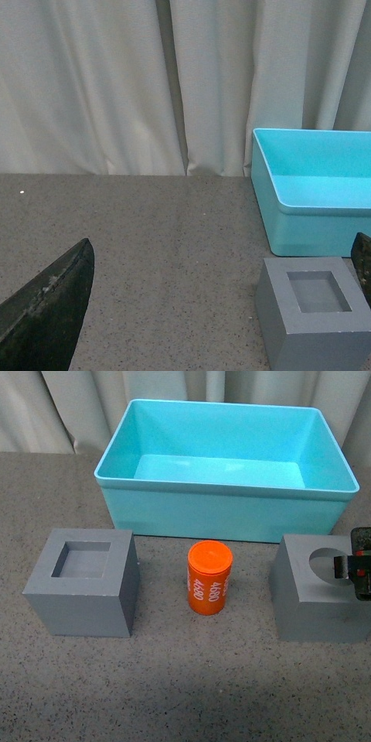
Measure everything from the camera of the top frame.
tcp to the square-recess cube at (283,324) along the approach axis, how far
Approximately 10.2 cm
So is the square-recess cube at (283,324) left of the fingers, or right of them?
Right
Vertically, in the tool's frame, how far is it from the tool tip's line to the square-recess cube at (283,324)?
18.0 cm down
